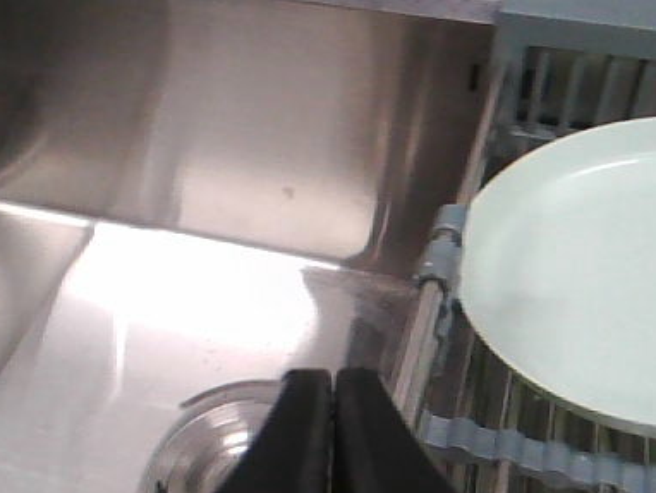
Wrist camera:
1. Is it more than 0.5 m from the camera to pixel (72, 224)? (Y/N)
Y
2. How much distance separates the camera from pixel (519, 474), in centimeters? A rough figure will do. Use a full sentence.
From where the picture was taken, pixel (519, 474) is about 32 cm away.
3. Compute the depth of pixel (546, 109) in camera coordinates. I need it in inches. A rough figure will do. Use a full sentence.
The z-distance from the camera to pixel (546, 109) is 18 in.
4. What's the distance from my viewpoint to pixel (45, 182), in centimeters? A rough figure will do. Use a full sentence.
Pixel (45, 182) is at a depth of 63 cm.
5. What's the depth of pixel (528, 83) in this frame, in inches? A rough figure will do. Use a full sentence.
Along the camera's viewing axis, pixel (528, 83) is 17 in out.
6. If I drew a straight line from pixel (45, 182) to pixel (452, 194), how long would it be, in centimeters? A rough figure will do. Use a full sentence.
Between pixel (45, 182) and pixel (452, 194), the distance is 30 cm.
